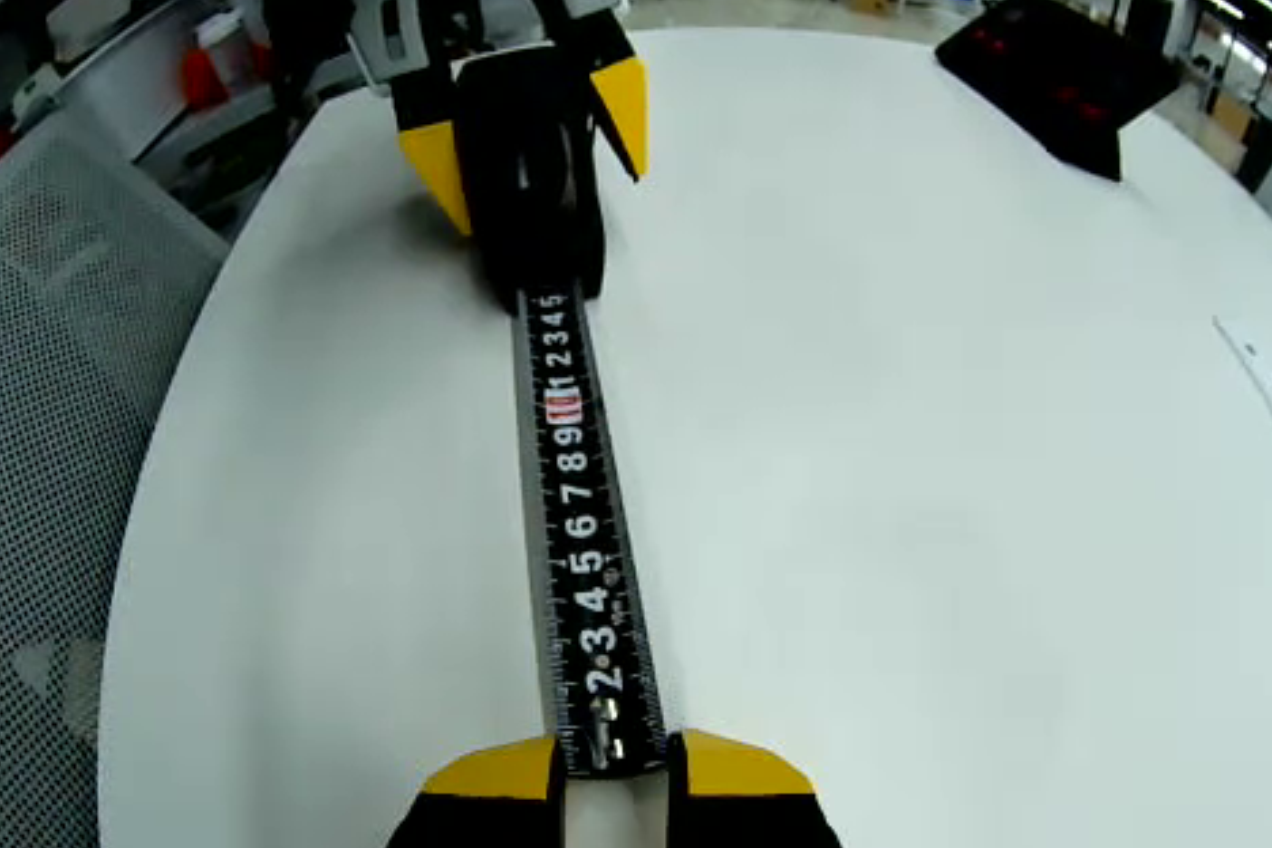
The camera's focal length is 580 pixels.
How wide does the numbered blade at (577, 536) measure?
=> ~2.5 cm.
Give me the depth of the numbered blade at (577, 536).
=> ~14.7 cm.
